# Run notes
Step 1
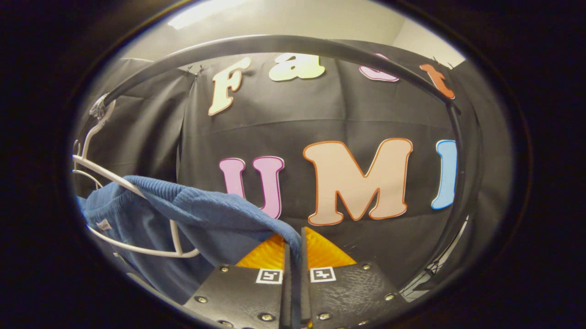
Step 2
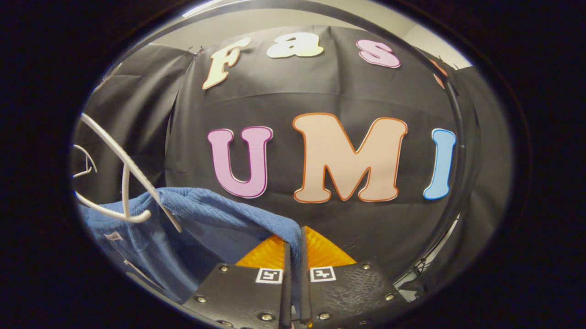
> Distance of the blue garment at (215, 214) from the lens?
Roughly 11.4 cm.
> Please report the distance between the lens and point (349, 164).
Roughly 38.7 cm.
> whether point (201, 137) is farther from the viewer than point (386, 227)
Yep.
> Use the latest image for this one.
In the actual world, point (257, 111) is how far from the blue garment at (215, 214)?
Roughly 42.5 cm.
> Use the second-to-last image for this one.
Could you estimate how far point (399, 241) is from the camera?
Roughly 35.7 cm.
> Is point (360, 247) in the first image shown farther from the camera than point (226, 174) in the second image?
Nope.
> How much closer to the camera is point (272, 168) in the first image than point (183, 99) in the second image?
7.8 cm.
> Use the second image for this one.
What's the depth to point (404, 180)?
Roughly 36.6 cm.
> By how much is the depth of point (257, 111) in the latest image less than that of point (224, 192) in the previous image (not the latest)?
10.4 cm.
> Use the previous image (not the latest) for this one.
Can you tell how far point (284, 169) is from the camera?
Roughly 46.4 cm.
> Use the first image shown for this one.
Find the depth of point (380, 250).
Roughly 37.7 cm.
